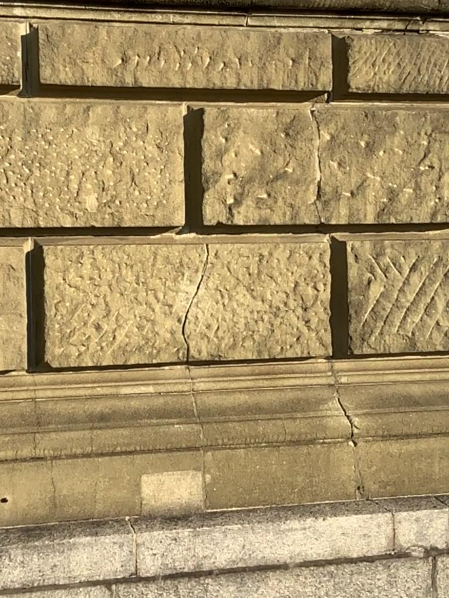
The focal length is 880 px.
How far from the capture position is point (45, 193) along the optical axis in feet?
10.1

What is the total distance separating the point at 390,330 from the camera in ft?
11.5

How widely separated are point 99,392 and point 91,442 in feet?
0.62

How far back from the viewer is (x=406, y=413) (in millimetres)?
3453

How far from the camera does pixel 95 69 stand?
3123 millimetres

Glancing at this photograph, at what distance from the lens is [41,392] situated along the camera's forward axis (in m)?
3.15

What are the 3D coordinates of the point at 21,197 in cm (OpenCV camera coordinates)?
(-72, -36, 306)

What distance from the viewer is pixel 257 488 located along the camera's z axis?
3258 mm

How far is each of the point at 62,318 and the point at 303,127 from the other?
1153 millimetres

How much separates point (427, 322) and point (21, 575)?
1.80 metres

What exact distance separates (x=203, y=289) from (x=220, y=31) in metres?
0.95

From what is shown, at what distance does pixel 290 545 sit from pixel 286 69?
1740 mm

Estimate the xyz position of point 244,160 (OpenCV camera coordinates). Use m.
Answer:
(0.08, -0.52, 3.29)

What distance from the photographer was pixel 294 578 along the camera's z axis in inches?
124

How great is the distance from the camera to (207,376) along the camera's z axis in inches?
131

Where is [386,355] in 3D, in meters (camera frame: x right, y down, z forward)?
(0.63, 0.22, 3.50)

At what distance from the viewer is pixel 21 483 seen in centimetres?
302
